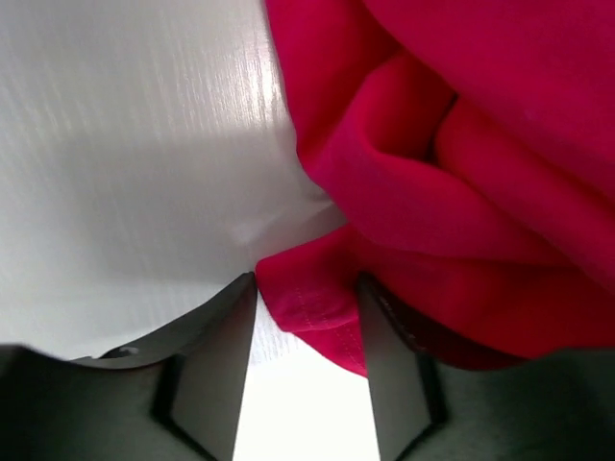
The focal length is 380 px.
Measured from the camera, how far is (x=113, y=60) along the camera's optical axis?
11.0 centimetres

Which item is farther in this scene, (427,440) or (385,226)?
(385,226)

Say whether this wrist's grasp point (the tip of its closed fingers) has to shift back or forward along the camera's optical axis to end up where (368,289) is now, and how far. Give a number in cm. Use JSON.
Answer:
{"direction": "back", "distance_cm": 2.6}

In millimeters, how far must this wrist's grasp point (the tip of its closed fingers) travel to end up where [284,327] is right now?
17

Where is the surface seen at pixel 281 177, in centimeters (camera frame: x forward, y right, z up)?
(13.6, -0.6, 2.4)

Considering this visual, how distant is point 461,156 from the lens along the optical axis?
0.099 meters

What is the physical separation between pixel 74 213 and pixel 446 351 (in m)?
0.120

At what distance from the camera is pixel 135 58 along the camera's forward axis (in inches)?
4.39

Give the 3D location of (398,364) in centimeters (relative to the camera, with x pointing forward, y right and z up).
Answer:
(8.0, 2.1, -2.6)

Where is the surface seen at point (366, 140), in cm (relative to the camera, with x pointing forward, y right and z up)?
(10.1, 1.8, 2.8)

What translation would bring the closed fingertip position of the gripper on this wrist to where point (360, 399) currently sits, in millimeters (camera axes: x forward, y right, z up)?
(43, 34, -62)

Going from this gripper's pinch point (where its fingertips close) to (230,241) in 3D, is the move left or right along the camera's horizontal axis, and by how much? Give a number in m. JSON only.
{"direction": "left", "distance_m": 0.024}

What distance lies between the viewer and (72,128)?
116 mm

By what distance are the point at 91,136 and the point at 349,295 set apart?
0.102 metres

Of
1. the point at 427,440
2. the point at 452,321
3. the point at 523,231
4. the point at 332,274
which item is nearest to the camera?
the point at 427,440

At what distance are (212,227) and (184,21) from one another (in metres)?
0.066

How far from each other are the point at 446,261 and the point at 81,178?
0.390 ft

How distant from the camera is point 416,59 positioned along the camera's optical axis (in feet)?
0.325

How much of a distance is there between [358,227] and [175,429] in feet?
0.243

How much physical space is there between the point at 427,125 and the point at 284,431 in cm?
16.0

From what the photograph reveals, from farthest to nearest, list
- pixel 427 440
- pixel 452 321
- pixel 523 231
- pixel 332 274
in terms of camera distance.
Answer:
pixel 332 274
pixel 452 321
pixel 523 231
pixel 427 440

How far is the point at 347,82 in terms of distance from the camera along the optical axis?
111 millimetres

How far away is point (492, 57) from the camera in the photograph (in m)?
0.083

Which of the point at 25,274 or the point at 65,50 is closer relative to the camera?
the point at 65,50

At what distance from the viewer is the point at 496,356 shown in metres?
0.068

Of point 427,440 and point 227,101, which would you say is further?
point 227,101

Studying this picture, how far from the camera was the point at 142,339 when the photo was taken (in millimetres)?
85
